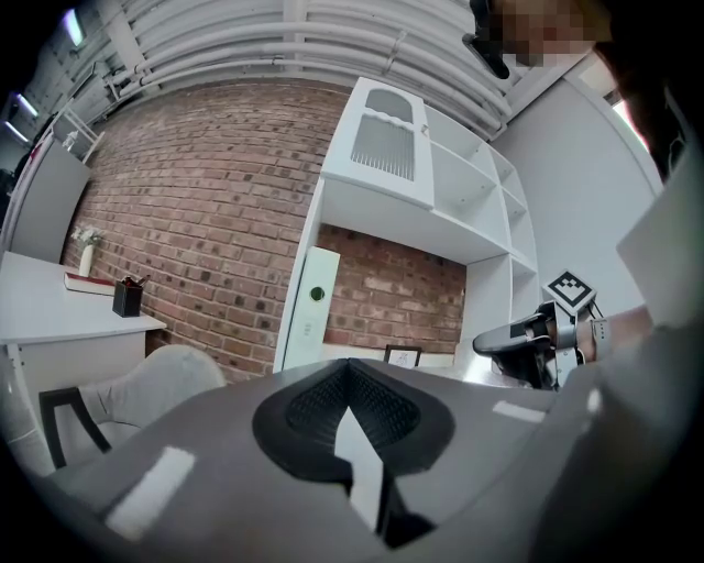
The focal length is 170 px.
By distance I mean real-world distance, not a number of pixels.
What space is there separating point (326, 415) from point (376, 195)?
436 mm

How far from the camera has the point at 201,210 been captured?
562mm

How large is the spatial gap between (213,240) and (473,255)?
1.073m

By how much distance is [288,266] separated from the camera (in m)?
0.618

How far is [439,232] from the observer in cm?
49.7

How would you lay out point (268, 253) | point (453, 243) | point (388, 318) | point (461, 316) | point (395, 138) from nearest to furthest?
point (395, 138), point (453, 243), point (268, 253), point (388, 318), point (461, 316)

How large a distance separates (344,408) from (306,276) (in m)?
0.234

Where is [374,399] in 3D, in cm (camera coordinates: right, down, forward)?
(1.4, 6.6, 7.8)

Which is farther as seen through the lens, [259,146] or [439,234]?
[259,146]

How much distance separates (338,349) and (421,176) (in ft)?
1.966

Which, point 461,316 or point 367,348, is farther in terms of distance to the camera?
point 461,316

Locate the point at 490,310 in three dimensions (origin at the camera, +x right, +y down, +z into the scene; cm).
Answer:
(55.5, 12.7, 53.0)

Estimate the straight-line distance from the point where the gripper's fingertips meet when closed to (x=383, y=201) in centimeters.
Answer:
40.8

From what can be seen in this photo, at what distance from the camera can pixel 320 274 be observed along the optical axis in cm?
30.7

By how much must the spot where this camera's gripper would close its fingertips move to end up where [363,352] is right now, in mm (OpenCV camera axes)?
(45, 211, 449)

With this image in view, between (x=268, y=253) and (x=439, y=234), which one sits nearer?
(x=439, y=234)

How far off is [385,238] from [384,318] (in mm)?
328

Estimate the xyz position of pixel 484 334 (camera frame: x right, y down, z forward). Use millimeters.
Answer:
(199, 83, 196)

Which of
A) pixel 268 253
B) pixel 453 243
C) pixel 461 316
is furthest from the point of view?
pixel 461 316

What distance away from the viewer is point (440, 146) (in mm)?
472

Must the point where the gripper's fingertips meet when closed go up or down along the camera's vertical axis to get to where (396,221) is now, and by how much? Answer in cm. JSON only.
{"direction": "up", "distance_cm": 23.3}

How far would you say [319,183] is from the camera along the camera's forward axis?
1.158ft

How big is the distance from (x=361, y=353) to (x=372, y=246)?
1.409 feet

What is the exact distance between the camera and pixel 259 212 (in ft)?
2.021

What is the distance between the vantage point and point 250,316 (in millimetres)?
566

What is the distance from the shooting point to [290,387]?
6.8cm

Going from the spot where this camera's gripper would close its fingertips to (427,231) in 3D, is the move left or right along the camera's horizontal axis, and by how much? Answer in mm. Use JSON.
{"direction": "right", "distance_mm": 254}
